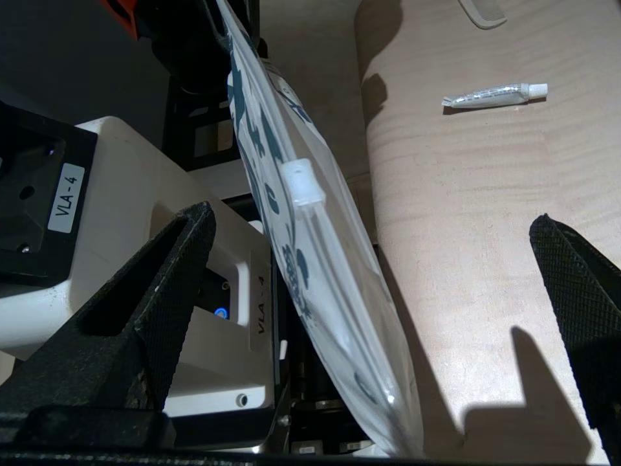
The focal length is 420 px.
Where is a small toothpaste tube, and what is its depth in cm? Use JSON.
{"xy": [511, 94], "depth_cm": 29.9}
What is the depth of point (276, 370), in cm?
41.1
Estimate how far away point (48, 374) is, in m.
0.065
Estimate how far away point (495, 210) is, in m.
0.281
